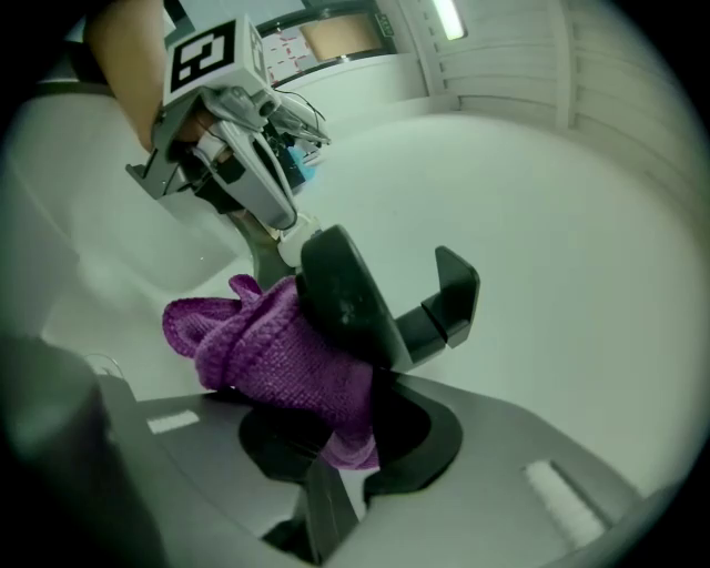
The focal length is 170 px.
viewer distance to the point at x=386, y=274 ... 10.4 in
viewer distance to the point at x=469, y=174 ... 14.4 in
viewer distance to the point at x=262, y=215 ... 5.5 in
viewer distance to the point at x=457, y=335 ... 4.5 in
viewer distance to the point at x=507, y=257 ... 8.0 in
viewer distance to the point at x=255, y=211 ... 5.2 in
